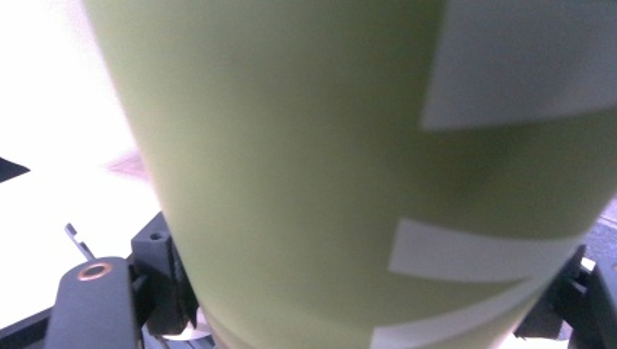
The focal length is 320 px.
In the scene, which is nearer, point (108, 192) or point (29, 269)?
point (29, 269)

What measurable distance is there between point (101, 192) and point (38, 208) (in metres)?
0.062

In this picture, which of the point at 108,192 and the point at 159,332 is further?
the point at 108,192

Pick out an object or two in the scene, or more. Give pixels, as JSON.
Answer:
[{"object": "green wall", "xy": [291, 146]}]

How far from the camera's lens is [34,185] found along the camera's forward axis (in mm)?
382

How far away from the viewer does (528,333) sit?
76mm

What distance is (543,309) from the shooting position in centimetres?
7.3

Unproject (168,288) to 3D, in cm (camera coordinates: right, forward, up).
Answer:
(-3.2, 7.2, -2.6)

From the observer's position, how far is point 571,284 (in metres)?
0.068

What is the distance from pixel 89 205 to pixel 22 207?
73mm

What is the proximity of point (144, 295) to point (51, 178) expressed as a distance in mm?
433

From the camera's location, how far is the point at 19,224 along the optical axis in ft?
1.088

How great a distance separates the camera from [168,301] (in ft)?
0.239

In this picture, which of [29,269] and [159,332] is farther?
[29,269]

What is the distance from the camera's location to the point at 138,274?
7.0 centimetres

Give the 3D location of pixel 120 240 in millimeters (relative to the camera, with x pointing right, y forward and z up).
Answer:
(-187, 314, -66)

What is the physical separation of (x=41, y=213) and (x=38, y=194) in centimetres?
3.9

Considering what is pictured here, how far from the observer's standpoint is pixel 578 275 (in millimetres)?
70
